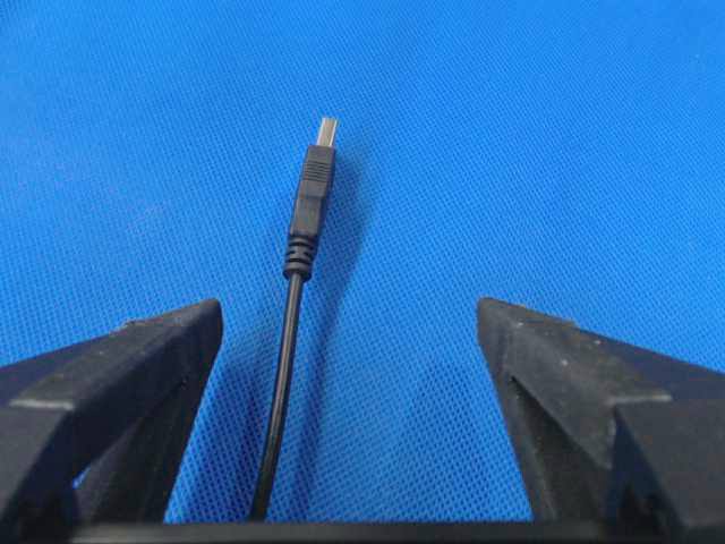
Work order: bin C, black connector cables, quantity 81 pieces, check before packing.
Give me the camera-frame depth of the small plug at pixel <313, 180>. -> 177 millimeters from the camera.
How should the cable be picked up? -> Grip it gently by the black plastic housing, keeping clear of the metal tip.
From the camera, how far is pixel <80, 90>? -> Roughly 201 millimeters.
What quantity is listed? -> 81 pieces
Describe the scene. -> A black cable with a small metal-tipped connector lies on a blue textured fabric surface. Two dark gripper fingers reach in from the lower left and lower right, with the cable between them.
